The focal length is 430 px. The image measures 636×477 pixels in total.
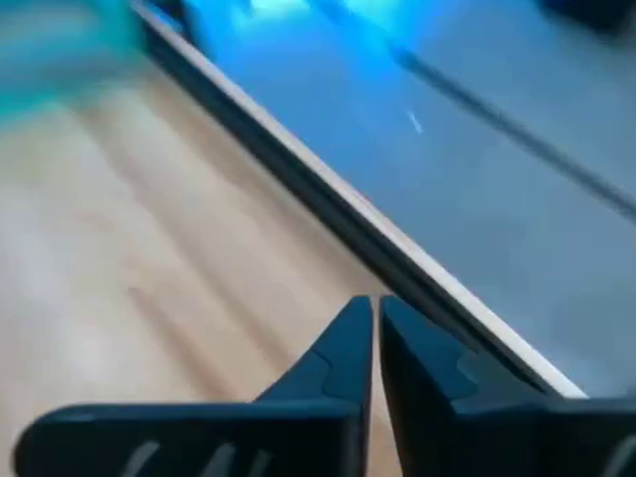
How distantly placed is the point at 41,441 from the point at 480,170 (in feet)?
4.78

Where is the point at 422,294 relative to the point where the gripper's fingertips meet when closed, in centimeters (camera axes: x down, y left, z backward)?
(2.0, -5.6, -18.3)

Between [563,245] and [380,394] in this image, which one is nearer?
[380,394]

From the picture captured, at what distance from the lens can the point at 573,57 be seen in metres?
1.67

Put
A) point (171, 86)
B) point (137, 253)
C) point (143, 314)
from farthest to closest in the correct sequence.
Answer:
point (171, 86) > point (137, 253) > point (143, 314)

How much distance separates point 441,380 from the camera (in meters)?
0.06

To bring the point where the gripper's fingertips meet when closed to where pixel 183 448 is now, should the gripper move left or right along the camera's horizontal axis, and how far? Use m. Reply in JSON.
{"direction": "left", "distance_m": 0.027}

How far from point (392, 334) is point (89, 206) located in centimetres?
31.2

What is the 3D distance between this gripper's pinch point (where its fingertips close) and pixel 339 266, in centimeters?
19.8

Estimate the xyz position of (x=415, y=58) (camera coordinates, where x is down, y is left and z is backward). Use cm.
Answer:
(-70.1, -38.3, -165.6)

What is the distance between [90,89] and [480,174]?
1.21 m

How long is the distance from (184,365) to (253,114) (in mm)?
207

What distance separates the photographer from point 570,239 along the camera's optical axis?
4.070ft

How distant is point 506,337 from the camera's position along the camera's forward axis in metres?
0.28

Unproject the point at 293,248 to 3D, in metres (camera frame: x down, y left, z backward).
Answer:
(0.007, 0.017, -0.314)

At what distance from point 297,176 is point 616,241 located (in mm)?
1291

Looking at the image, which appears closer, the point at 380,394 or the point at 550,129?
the point at 380,394

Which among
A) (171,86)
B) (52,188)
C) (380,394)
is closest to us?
(380,394)

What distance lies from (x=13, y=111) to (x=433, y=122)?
1.31 meters

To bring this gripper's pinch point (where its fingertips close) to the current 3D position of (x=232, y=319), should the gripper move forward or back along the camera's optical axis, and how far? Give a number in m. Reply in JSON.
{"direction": "forward", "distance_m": 0.174}

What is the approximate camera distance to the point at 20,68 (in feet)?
1.20

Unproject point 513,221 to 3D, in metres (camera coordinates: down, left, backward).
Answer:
(-0.049, -0.586, -1.256)

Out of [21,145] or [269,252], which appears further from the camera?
[21,145]

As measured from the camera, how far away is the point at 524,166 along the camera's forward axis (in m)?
1.39

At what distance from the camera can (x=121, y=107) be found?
0.39 m

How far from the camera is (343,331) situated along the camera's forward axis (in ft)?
0.27

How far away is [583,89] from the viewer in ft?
5.19
